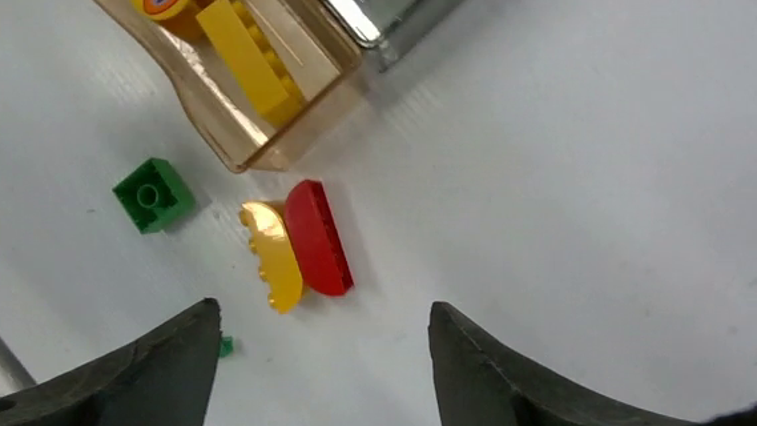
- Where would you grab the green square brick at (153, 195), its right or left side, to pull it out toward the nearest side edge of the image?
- left
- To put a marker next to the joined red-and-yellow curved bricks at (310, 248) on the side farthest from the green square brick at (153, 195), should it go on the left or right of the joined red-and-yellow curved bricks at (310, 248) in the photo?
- right
